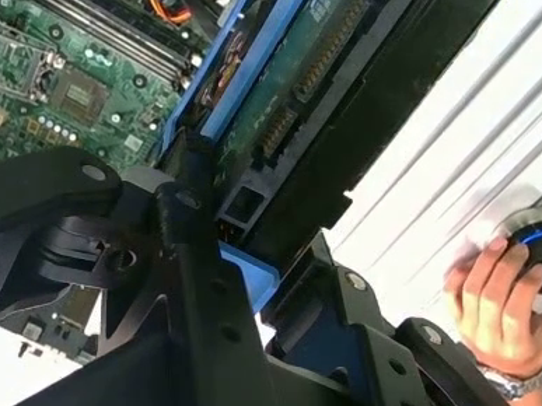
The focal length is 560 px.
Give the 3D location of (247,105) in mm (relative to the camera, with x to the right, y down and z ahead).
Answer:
(-6, -25, 145)

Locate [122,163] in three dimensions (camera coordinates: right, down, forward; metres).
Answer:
(-0.131, -0.035, 0.478)

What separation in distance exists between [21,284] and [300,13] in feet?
0.290

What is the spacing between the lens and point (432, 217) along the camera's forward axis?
52.7 cm

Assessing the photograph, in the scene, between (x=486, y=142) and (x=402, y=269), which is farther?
(x=402, y=269)

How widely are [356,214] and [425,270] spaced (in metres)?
0.096

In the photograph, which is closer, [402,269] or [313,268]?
[313,268]

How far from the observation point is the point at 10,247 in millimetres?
92

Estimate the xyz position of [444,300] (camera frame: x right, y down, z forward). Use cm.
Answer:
(17.2, 9.7, 57.3)

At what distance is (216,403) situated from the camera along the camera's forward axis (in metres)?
0.069

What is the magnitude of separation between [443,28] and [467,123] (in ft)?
1.294

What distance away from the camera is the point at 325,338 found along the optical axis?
117 mm

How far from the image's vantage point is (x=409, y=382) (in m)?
0.096

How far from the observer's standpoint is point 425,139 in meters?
0.487

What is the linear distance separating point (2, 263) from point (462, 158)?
458 millimetres

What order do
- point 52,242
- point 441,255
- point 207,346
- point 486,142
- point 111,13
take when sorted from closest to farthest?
point 207,346, point 52,242, point 111,13, point 486,142, point 441,255

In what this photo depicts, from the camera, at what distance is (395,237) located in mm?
538

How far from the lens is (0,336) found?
37.3 centimetres

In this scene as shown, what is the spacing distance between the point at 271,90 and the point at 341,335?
5.7 centimetres

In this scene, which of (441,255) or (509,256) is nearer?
(509,256)

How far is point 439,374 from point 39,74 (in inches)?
16.18

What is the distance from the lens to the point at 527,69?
458 mm

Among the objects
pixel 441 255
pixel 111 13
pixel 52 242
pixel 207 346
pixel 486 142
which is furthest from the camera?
pixel 441 255
